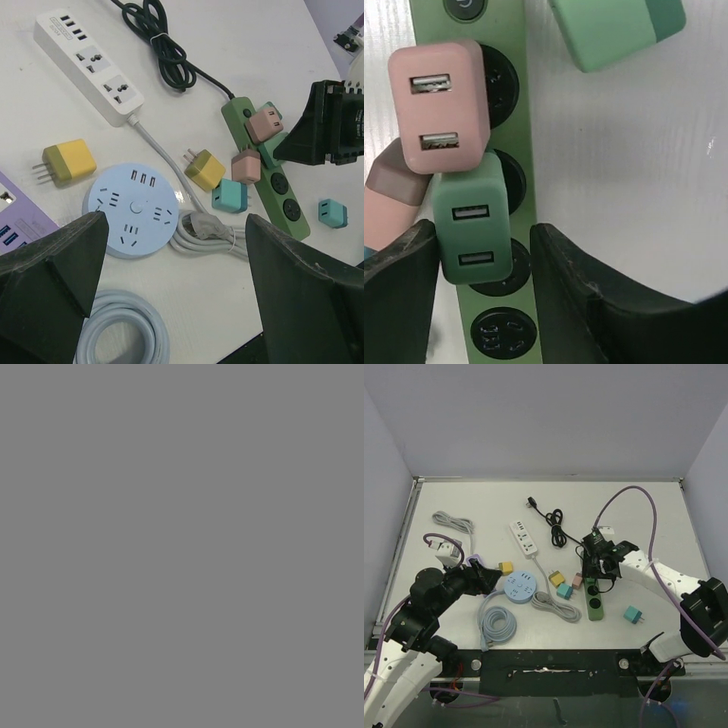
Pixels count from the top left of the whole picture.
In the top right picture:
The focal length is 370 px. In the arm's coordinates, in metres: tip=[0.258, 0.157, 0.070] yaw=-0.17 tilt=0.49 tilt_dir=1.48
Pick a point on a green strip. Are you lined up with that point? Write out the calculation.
Green strip: at (508, 26)
Where the gripper would land: (484, 226)
Gap right in the image ≈ 0.009 m
Gap up in the image ≈ 0.075 m
Image right, in the arm's axes = (cos(yaw), sin(yaw)) = (cos(-0.17), sin(-0.17)) = (0.986, -0.169)
Image up, in the arm's axes = (-sin(yaw), cos(yaw)) = (0.169, 0.986)
Move = gap right × image right + gap up × image up = 0.009 × (0.986, -0.169) + 0.075 × (0.169, 0.986) = (0.022, 0.072) m
Target = tip + move = (0.258, 0.157) + (0.022, 0.072) = (0.280, 0.229) m
Distance to move = √(0.022² + 0.072²) = 0.075 m
Lined up (within 0.02 m)? 0.075 ≥ 0.02, so no
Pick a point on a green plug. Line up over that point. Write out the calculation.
Green plug: at (470, 216)
Where the gripper would land: (484, 226)
Gap right in the image ≈ -0.003 m
Gap up in the image ≈ 0.014 m
Image right, in the arm's axes = (cos(yaw), sin(yaw)) = (cos(-0.17), sin(-0.17)) = (0.986, -0.169)
Image up, in the arm's axes = (-sin(yaw), cos(yaw)) = (0.169, 0.986)
Move = gap right × image right + gap up × image up = -0.003 × (0.986, -0.169) + 0.014 × (0.169, 0.986) = (-0.001, 0.014) m
Target = tip + move = (0.258, 0.157) + (-0.001, 0.014) = (0.257, 0.171) m
Distance to move = √((-0.001)² + 0.014²) = 0.014 m
Lined up to begin with (within 0.02 m)? 0.014 < 0.02, so yes
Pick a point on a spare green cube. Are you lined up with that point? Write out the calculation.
Spare green cube: at (612, 8)
Where the gripper would land: (484, 226)
Gap right in the image ≈ 0.050 m
Gap up in the image ≈ 0.082 m
Image right, in the arm's axes = (cos(yaw), sin(yaw)) = (cos(-0.17), sin(-0.17)) = (0.986, -0.169)
Image up, in the arm's axes = (-sin(yaw), cos(yaw)) = (0.169, 0.986)
Move = gap right × image right + gap up × image up = 0.050 × (0.986, -0.169) + 0.082 × (0.169, 0.986) = (0.063, 0.072) m
Target = tip + move = (0.258, 0.157) + (0.063, 0.072) = (0.321, 0.229) m
Distance to move = √(0.063² + 0.072²) = 0.096 m
Lined up (within 0.02 m)? 0.096 ≥ 0.02, so no
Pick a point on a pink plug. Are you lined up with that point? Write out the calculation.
Pink plug: at (439, 107)
Where the gripper would land: (484, 226)
Gap right in the image ≈ -0.013 m
Gap up in the image ≈ 0.051 m
Image right, in the arm's axes = (cos(yaw), sin(yaw)) = (cos(-0.17), sin(-0.17)) = (0.986, -0.169)
Image up, in the arm's axes = (-sin(yaw), cos(yaw)) = (0.169, 0.986)
Move = gap right × image right + gap up × image up = -0.013 × (0.986, -0.169) + 0.051 × (0.169, 0.986) = (-0.004, 0.052) m
Target = tip + move = (0.258, 0.157) + (-0.004, 0.052) = (0.254, 0.209) m
Distance to move = √((-0.004)² + 0.052²) = 0.052 m
Lined up (within 0.02 m)? 0.052 ≥ 0.02, so no
